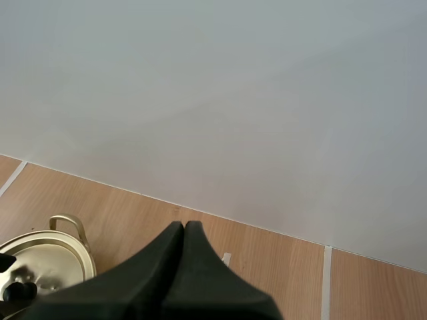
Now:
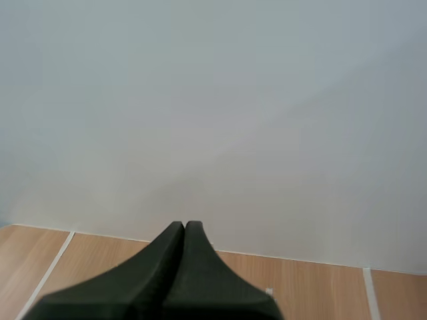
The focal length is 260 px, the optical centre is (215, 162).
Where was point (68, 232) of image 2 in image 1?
[20, 161]
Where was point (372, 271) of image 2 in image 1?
[334, 250]
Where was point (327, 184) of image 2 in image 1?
[313, 164]
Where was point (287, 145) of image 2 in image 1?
[277, 111]
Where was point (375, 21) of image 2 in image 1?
out of view
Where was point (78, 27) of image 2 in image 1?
out of view
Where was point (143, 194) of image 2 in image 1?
[100, 136]
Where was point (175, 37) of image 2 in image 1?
out of view
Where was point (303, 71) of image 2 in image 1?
[323, 12]
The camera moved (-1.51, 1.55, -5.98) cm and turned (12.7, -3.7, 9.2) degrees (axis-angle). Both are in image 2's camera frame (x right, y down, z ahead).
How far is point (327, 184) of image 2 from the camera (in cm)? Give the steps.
Match in image 1: (313, 164)
Lens distortion: small
Without the rotation = (313, 164) rotated by (-12.7, 3.7, -9.2) degrees = (339, 205)
Shift in y = 205 - 184 = 21 px
Pixels from centre = 205 - 162 = 43 px
Depth = (focal length * move down - pixels from centre * move ahead) / shift = (260 * 1.55 - 43 * (-5.98)) / 21 = (403 - (-257.14)) / 21 = 660.14 / 21 = 31.4 cm
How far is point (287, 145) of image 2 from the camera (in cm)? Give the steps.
Match in image 1: (277, 111)
Lens distortion: small
Without the rotation = (277, 111) rotated by (-12.7, 3.7, -9.2) degrees = (289, 158)
Shift in y = 158 - 145 = 13 px
Pixels from centre = 158 - 162 = -4 px
Depth = (focal length * move down - pixels from centre * move ahead) / shift = (260 * 1.55 - (-4) * (-5.98)) / 13 = (403 - 23.92) / 13 = 379.08 / 13 = 29.2 cm
